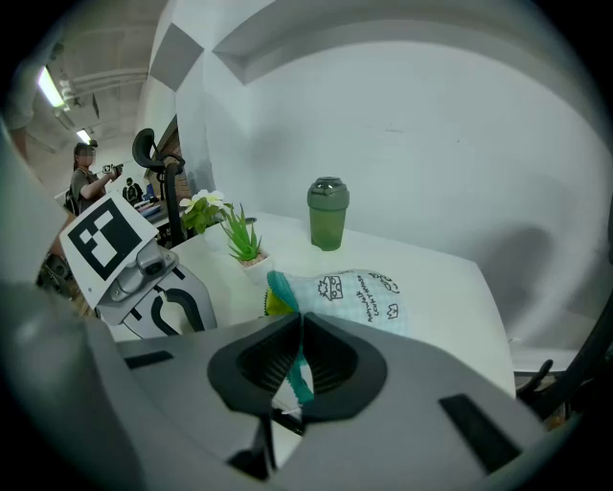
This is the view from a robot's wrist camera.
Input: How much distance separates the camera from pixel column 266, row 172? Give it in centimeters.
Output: 57.4cm
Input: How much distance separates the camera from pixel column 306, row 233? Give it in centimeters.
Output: 40.5cm
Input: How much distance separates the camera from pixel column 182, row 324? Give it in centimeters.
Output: 16.5cm
